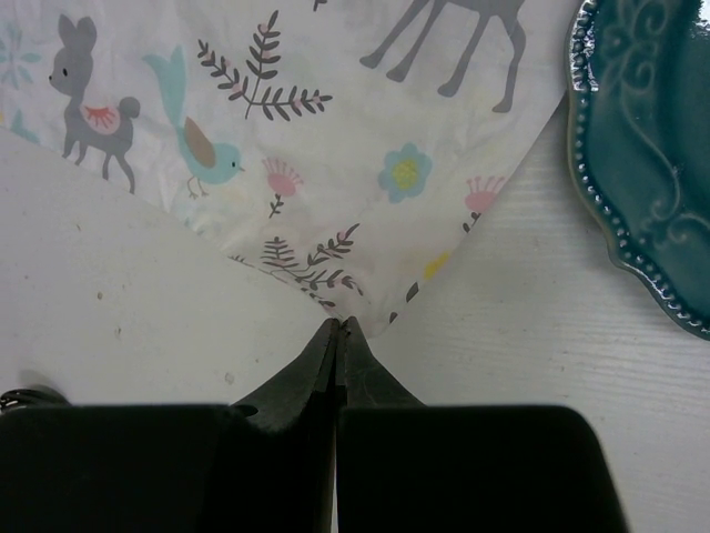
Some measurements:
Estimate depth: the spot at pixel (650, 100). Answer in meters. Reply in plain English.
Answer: The spot at pixel (650, 100) lies at roughly 0.156 m from the camera.
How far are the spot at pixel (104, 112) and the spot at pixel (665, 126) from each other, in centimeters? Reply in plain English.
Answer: The actual distance between the spot at pixel (104, 112) and the spot at pixel (665, 126) is close to 27.2 cm.
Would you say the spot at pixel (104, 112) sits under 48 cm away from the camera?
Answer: yep
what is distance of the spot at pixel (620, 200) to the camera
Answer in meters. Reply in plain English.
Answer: The camera is separated from the spot at pixel (620, 200) by 0.161 m.
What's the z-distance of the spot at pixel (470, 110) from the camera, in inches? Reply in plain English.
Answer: Relative to the camera, the spot at pixel (470, 110) sits at a depth of 7.2 in.
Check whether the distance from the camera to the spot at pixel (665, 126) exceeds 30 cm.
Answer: nope
